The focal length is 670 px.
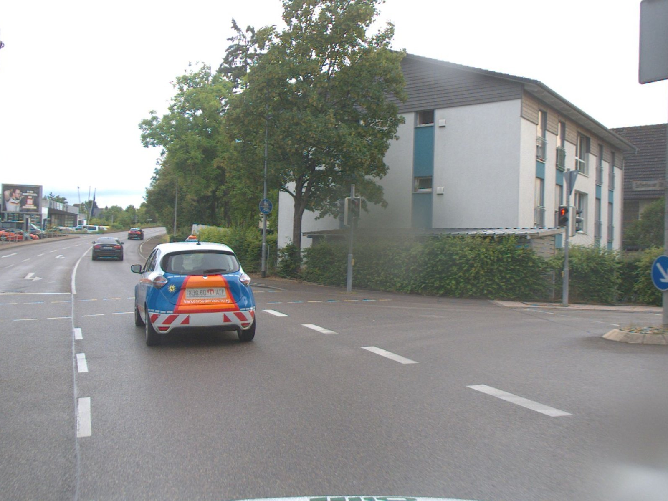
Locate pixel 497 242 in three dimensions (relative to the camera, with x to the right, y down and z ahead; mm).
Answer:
(5590, -260, 23093)

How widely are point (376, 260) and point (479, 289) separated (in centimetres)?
369

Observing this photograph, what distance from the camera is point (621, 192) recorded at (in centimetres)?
4109

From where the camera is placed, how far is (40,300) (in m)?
18.3

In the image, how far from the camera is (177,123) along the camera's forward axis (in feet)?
179

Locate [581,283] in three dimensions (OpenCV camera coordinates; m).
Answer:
(8.48, 1.08, 23.17)

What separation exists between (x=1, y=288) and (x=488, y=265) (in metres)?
16.4

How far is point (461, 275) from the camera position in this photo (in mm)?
22782

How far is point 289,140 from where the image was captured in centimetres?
2413

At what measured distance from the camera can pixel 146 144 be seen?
183 feet

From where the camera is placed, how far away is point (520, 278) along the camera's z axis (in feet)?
74.5

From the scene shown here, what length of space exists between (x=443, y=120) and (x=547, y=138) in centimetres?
483

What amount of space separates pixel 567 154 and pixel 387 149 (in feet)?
36.1

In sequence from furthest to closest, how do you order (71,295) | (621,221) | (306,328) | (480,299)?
(621,221), (480,299), (71,295), (306,328)

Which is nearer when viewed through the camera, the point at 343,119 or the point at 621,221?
the point at 343,119

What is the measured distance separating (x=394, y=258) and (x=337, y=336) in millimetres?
12401

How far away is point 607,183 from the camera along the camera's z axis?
3863 cm

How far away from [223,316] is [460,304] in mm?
11685

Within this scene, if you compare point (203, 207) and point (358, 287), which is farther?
point (203, 207)

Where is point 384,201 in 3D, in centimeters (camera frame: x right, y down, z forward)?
(238, -222, 3167)

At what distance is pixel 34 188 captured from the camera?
225ft

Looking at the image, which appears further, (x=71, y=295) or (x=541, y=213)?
(x=541, y=213)

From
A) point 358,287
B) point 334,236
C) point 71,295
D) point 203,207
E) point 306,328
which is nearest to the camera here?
point 306,328
